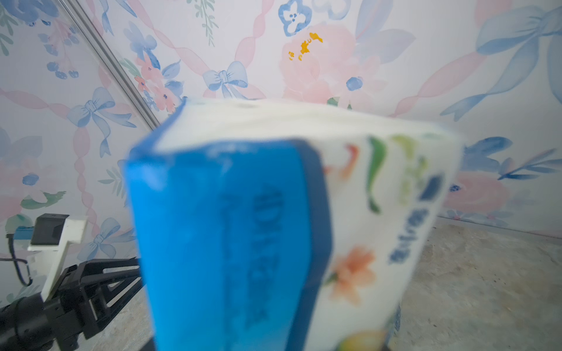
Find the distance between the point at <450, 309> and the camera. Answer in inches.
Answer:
~15.4 in
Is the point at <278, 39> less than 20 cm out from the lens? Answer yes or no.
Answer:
no
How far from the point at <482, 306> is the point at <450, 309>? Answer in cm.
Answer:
~5.5 cm
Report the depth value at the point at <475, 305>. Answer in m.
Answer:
~0.387 m
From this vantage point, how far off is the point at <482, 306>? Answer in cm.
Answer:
~38.4 cm
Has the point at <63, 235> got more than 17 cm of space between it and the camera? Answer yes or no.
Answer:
yes
